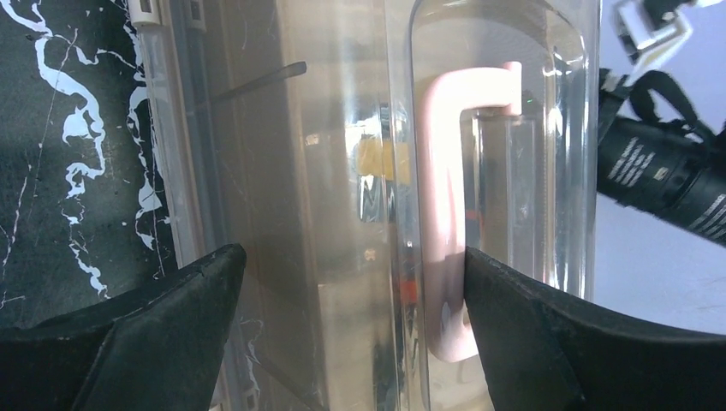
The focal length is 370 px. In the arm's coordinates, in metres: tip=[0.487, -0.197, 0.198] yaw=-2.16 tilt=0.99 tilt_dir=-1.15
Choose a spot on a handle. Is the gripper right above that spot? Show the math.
Handle: at (445, 213)
Going straight down, the gripper lands at: (350, 253)
Error right in the picture ≈ 0.020 m
Error up in the picture ≈ 0.017 m
Picture right, in the arm's axes = (cos(yaw), sin(yaw)) = (cos(-2.16), sin(-2.16)) = (-0.556, -0.831)
Picture up, in the arm's axes = (-sin(yaw), cos(yaw)) = (0.831, -0.556)
Move = error right × picture right + error up × picture up = 0.020 × (-0.556, -0.831) + 0.017 × (0.831, -0.556) = (0.003, -0.026) m
Target = tip + move = (0.487, -0.197) + (0.003, -0.026) = (0.490, -0.223) m
Distance to move = √(0.003² + (-0.026)²) = 0.026 m
Lined up (within 0.02 m)? 0.026 ≥ 0.02, so no
